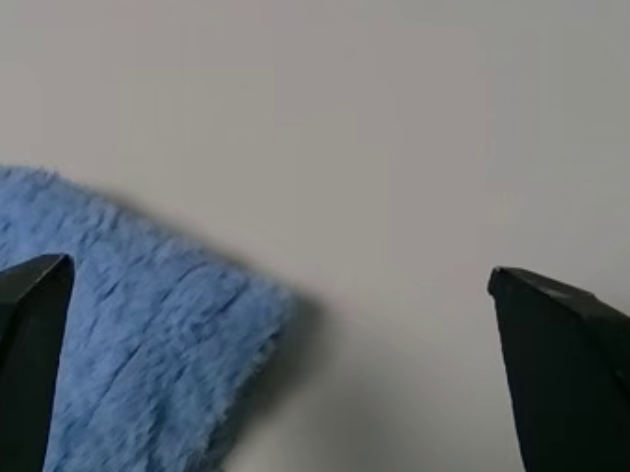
Question: Guess how far the surface at (513, 244) is from the lens.
Options: 37cm | 9cm | 5cm | 19cm
Answer: 19cm

Question: How much distance separates the camera from the surface at (155, 47)?
Options: 93cm | 46cm | 23cm
Answer: 23cm

Question: Which is farther out, the rag at (88, 383) or the surface at (203, 212)?
Options: the surface at (203, 212) | the rag at (88, 383)
Answer: the surface at (203, 212)

Question: In three-dimensional space, how far apart are the rag at (88, 383) and the surface at (406, 58)?
Options: 47cm | 30cm | 19cm | 13cm
Answer: 13cm

